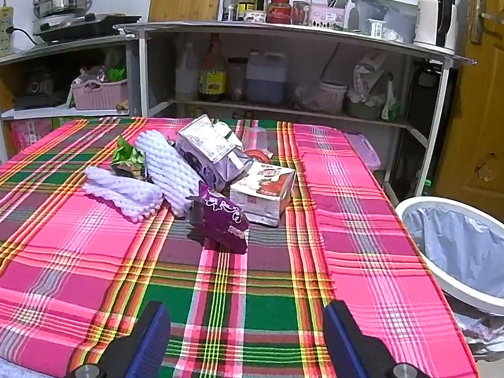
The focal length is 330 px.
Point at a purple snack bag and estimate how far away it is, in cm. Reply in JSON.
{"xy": [215, 216], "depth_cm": 26.9}
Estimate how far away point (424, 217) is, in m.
0.458
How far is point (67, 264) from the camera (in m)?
0.255
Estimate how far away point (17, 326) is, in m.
0.188
